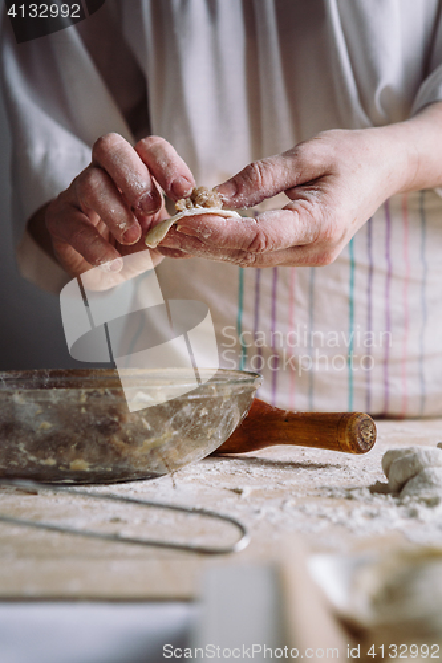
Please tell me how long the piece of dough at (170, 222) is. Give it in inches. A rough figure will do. ~3 inches
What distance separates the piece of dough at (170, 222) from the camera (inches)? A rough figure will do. ~23 inches
